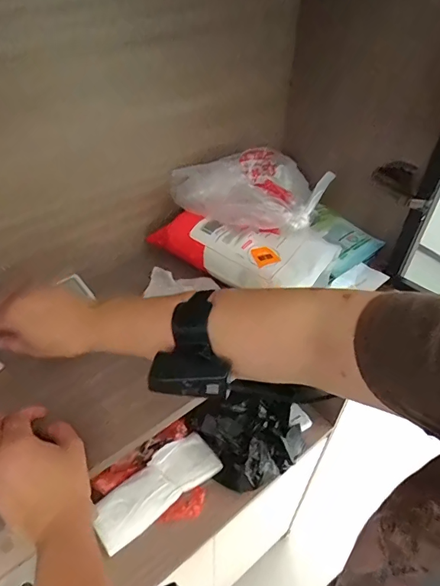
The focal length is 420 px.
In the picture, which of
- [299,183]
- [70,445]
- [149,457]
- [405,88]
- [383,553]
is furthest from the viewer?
[149,457]

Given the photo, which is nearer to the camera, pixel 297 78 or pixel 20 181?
pixel 20 181

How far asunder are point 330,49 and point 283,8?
9.0 cm

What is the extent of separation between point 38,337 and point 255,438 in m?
0.591

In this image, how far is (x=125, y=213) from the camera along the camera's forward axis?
621 mm

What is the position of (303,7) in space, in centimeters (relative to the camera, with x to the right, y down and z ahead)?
(10.7, -37.0, 53.9)

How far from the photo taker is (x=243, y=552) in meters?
1.387

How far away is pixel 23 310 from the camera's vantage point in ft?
1.420

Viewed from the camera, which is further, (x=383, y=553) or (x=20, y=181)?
(x=20, y=181)

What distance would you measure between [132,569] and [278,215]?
2.408 feet

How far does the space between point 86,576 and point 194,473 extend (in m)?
0.603

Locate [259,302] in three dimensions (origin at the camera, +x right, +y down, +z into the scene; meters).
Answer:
(0.036, 0.009, 0.373)

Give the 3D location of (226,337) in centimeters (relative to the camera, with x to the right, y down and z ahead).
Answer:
(0.6, 4.1, 38.5)

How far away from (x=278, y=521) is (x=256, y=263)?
121.0 centimetres

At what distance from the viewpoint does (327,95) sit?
2.184ft

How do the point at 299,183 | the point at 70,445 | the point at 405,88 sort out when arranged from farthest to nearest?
1. the point at 299,183
2. the point at 405,88
3. the point at 70,445

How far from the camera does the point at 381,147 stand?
2.322 feet

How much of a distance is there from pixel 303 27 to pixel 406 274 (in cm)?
38.1

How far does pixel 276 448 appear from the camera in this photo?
0.885 m

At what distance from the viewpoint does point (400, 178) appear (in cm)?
57.5

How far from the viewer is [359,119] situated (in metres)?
0.671

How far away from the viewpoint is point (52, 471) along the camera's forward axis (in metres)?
0.374
